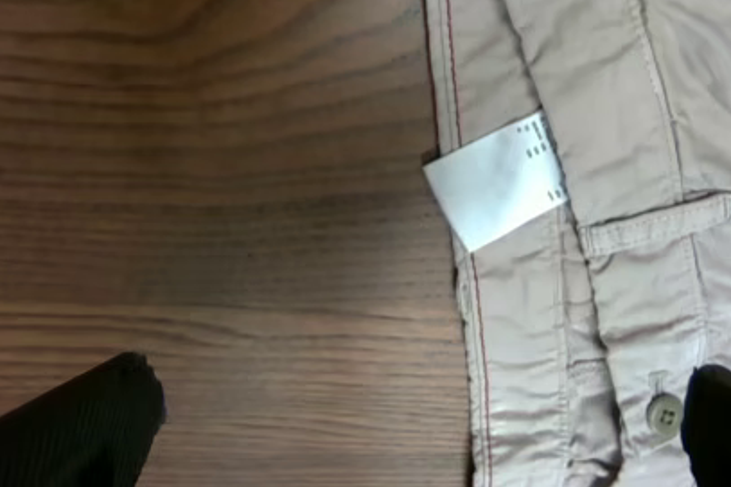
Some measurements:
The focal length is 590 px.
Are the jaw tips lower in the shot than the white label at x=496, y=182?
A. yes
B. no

A. yes

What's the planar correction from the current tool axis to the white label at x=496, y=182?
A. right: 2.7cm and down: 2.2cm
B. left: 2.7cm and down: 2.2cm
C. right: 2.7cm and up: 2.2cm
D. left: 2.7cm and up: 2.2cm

A. right: 2.7cm and down: 2.2cm

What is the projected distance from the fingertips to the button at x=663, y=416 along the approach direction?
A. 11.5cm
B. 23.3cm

A. 11.5cm

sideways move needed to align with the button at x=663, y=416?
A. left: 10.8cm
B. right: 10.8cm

B. right: 10.8cm

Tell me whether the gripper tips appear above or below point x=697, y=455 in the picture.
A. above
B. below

A. above

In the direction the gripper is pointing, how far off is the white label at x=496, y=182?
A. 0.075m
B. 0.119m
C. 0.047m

B. 0.119m

